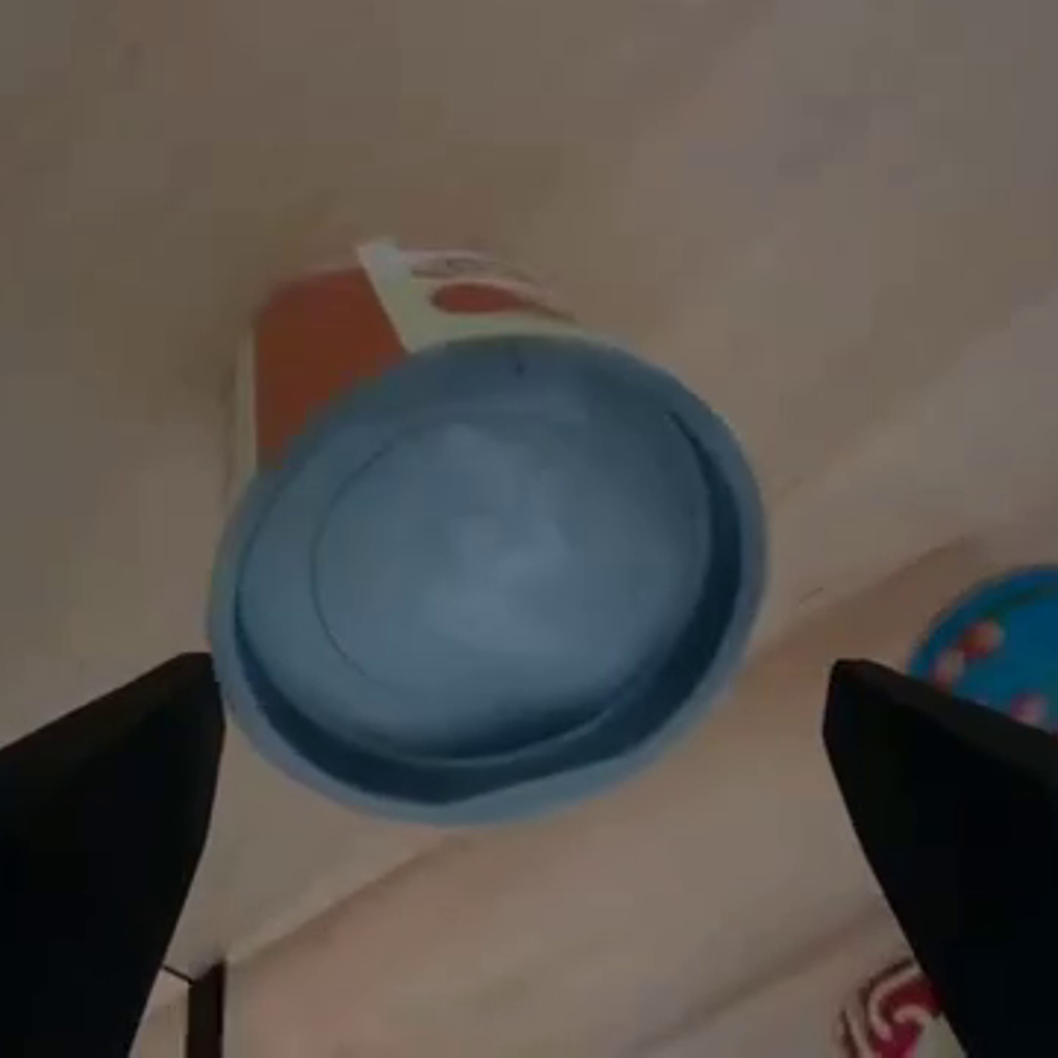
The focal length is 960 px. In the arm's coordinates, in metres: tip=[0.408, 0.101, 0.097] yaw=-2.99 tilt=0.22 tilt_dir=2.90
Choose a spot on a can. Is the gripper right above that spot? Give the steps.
Can: pixel (492, 574)
Where the gripper would land: (520, 662)
Offset right in the image: about -0.003 m
Offset up in the image: about 0.012 m
Image right, in the arm's axes = (cos(yaw), sin(yaw)) = (cos(-2.99), sin(-2.99)) = (-0.989, -0.151)
Image up, in the arm's axes = (-sin(yaw), cos(yaw)) = (0.151, -0.989)
Move = offset right * image right + offset up * image up = -0.003 * (-0.989, -0.151) + 0.012 * (0.151, -0.989) = (0.005, -0.011) m
New position = tip + move = (0.408, 0.101) + (0.005, -0.011) = (0.413, 0.090) m
Distance to move = sqrt(0.005^2 + (-0.011)^2) = 0.012 m
Lined up (within 0.02 m)? 0.012 < 0.02, so yes
